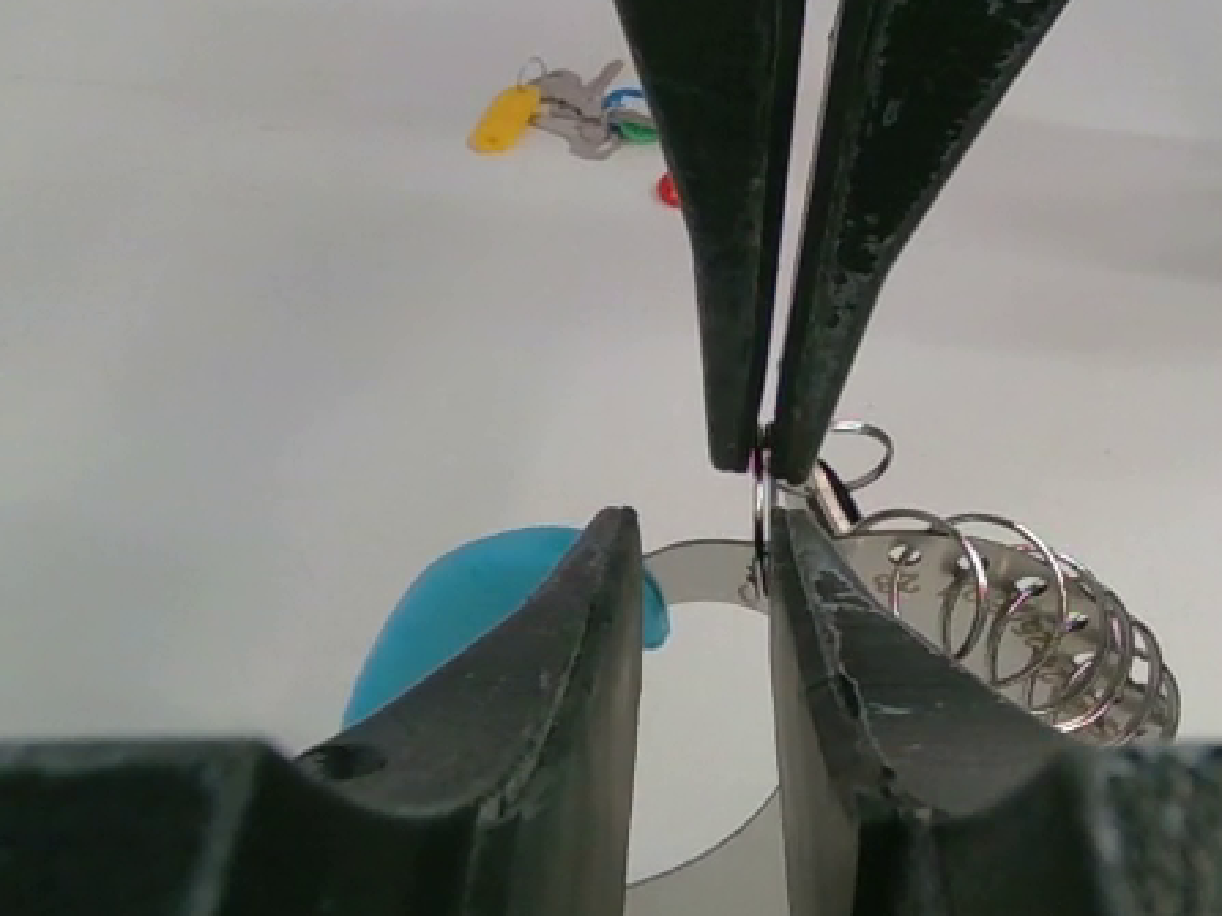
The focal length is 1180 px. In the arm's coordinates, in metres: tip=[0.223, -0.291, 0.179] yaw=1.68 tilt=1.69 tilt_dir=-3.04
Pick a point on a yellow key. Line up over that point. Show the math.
Yellow key: pixel (512, 105)
Spot straight below the gripper: (703, 537)
Error right in the picture: about -0.104 m
Error up in the picture: about 0.399 m
Picture right, in the arm's axes = (cos(yaw), sin(yaw)) = (cos(1.68), sin(1.68)) = (-0.109, 0.994)
Picture up, in the arm's axes = (-sin(yaw), cos(yaw)) = (-0.994, -0.109)
Move = error right * picture right + error up * picture up = -0.104 * (-0.109, 0.994) + 0.399 * (-0.994, -0.109) = (-0.385, -0.147) m
New position = tip + move = (0.223, -0.291) + (-0.385, -0.147) = (-0.162, -0.438) m
Length of the move = sqrt((-0.385)^2 + (-0.147)^2) = 0.412 m
Lined up before the move (within 0.02 m)? 0.412 >= 0.02, so no
